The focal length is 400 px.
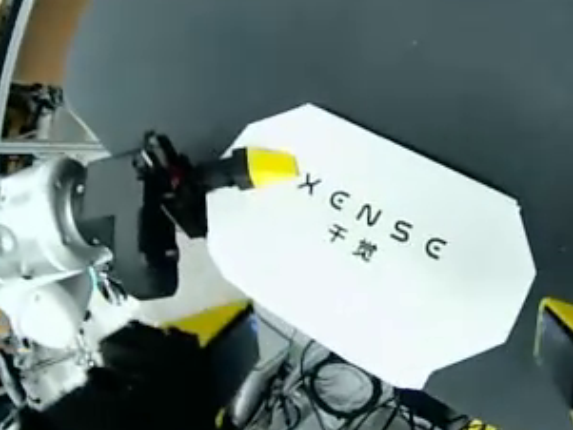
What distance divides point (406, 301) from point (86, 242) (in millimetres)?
280

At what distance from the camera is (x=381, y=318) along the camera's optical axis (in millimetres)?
283

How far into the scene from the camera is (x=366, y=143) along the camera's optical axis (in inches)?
13.12

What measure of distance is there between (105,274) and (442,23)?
2.04 metres

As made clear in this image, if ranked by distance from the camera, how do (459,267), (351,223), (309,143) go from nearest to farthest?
1. (459,267)
2. (351,223)
3. (309,143)

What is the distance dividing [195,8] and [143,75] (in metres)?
0.12

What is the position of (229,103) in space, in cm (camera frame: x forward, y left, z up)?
(42.5, 6.6, 11.8)

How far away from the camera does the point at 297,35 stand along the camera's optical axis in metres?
0.37

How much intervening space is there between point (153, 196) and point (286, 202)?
112 mm

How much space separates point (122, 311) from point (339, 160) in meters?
1.94

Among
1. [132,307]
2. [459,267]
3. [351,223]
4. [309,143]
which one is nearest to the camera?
[459,267]

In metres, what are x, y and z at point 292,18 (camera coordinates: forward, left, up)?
(0.375, 0.002, 0.199)

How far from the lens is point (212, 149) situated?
0.44m

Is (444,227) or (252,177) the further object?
(252,177)

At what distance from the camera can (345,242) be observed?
0.30 m

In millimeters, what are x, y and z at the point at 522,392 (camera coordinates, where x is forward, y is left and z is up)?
(307, -208, -181)

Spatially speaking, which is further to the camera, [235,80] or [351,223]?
[235,80]

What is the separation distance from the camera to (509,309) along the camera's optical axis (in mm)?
264

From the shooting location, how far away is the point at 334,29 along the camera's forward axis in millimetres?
353

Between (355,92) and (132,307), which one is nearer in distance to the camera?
(355,92)

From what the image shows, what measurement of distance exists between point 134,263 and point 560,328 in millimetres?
285

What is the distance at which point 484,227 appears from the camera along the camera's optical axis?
11.13 inches

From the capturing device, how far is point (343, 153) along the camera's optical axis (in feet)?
1.09
